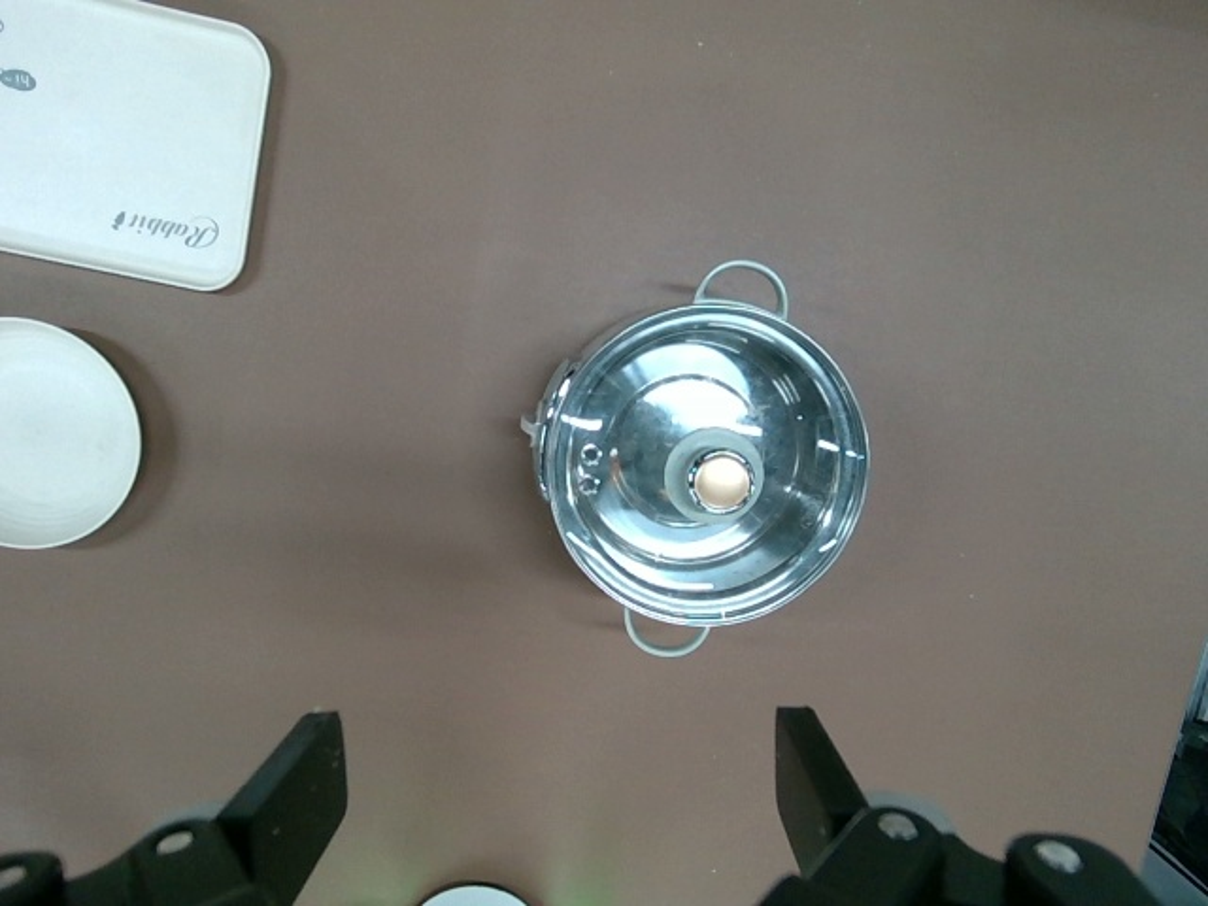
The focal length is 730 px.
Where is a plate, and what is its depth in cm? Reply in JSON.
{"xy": [68, 416], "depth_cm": 63.6}
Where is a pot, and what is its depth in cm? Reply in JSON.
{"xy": [699, 438], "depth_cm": 50.8}
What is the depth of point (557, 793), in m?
0.714
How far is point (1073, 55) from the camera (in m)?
0.645
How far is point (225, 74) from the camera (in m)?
0.608
